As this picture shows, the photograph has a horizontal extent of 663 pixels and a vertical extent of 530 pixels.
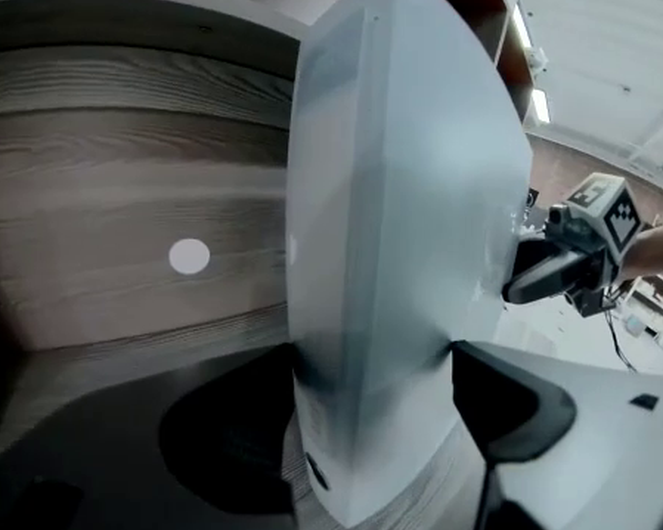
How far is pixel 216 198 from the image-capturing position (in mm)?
245

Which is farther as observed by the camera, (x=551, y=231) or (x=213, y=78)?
(x=551, y=231)

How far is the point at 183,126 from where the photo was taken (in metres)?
0.182

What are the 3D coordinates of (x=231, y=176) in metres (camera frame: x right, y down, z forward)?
(-0.118, -0.099, 0.240)

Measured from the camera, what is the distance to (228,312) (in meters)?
0.339

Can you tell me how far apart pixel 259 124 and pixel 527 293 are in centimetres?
33.2

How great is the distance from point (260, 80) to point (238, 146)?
0.247ft

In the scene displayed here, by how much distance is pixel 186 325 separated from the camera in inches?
12.12

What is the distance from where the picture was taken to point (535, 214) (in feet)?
5.548

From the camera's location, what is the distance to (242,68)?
16.2cm

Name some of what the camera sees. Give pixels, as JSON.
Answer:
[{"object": "box", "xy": [394, 231]}]

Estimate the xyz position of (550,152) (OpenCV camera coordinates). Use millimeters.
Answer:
(4463, -2250, 2916)

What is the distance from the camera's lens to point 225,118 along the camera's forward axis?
0.197m

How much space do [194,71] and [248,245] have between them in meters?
0.213

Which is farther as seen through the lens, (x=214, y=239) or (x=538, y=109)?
(x=538, y=109)

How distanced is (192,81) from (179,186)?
0.107 m

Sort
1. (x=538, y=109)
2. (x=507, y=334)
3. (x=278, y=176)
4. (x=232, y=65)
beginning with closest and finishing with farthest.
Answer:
(x=232, y=65), (x=278, y=176), (x=507, y=334), (x=538, y=109)

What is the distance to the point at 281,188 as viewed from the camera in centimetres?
28.2
